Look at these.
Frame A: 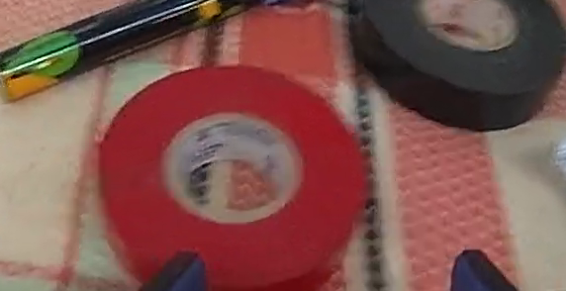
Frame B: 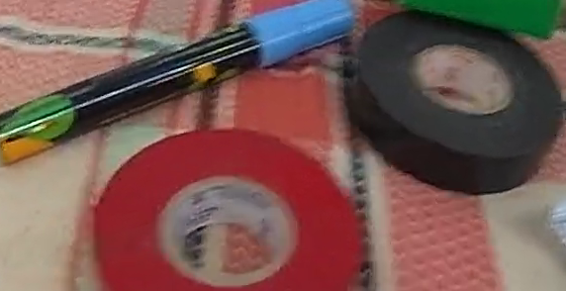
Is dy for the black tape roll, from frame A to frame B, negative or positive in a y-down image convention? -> Positive.
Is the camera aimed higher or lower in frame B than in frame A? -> Higher.
